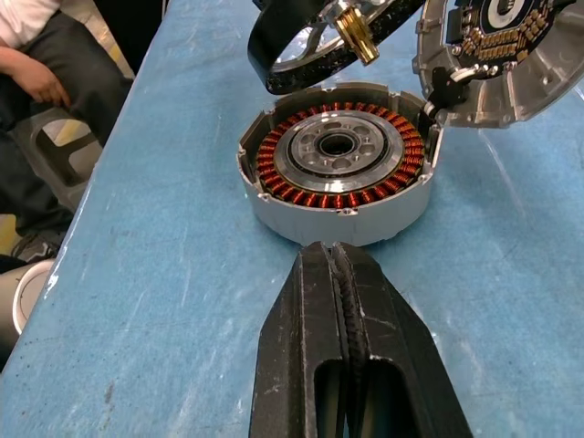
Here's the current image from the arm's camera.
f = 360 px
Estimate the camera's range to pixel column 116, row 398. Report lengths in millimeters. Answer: Approximately 149 mm.
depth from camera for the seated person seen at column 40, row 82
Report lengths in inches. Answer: Approximately 33.5 in.
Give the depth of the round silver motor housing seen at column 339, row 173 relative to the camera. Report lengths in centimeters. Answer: Approximately 15.6 cm.
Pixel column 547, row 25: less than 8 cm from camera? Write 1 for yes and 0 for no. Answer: 0
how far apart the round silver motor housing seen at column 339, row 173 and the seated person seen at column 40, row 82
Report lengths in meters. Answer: Approximately 0.982 m.
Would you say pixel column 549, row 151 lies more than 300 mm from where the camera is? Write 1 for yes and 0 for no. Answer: 0
